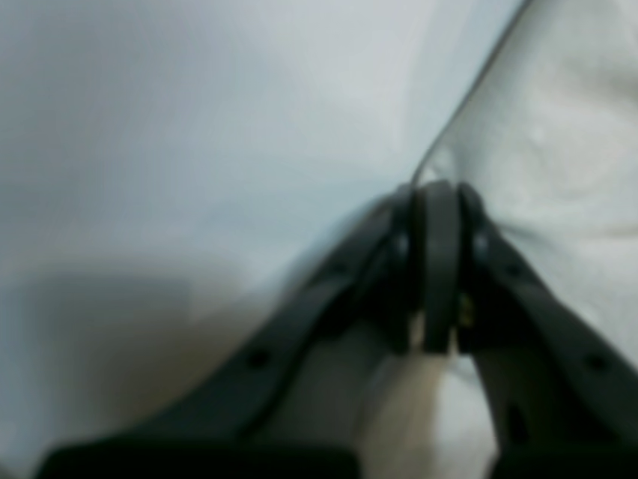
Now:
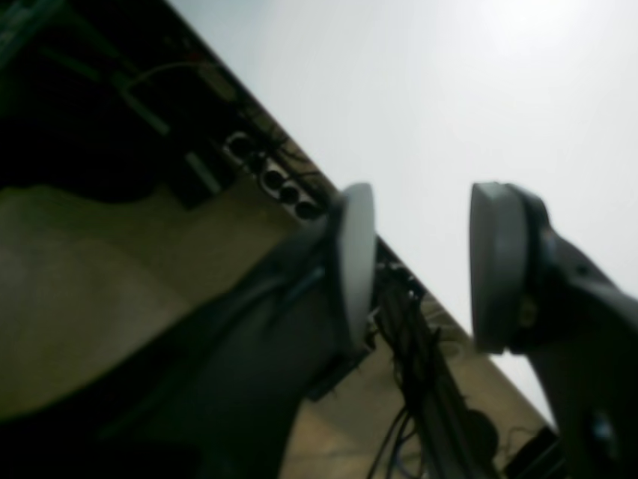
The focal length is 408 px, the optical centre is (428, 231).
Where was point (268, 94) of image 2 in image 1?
out of view
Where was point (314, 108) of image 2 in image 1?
out of view
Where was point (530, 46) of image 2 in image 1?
out of view
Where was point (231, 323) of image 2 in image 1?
on the gripper
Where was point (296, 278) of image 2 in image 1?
on the gripper
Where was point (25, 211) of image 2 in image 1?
out of view
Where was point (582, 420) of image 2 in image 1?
on the gripper
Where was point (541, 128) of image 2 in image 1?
out of view
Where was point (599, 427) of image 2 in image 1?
on the gripper
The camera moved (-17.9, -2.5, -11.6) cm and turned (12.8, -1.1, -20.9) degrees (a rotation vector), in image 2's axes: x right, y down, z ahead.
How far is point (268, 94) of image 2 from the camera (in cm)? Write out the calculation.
In image 1: out of view, so can't triangulate
Estimated depth ≈ 15.1 cm
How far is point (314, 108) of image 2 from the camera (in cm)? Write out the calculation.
In image 1: out of view, so can't triangulate
Estimated depth ≈ 15.6 cm
